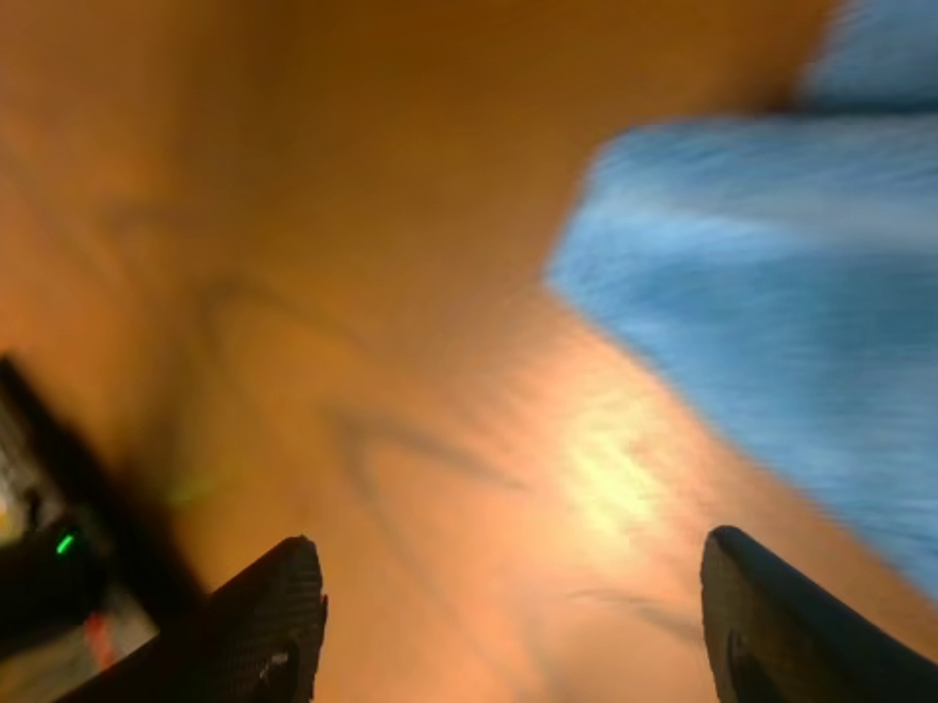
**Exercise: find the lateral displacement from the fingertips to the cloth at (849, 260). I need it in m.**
0.081 meters to the right or so.

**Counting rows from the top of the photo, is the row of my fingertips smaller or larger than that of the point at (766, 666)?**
The row number is smaller for the fingertips.

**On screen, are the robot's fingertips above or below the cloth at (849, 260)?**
In the picture, the robot's fingertips are below the cloth at (849, 260).

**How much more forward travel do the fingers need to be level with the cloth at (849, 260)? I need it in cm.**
Something like 7.0 centimeters.

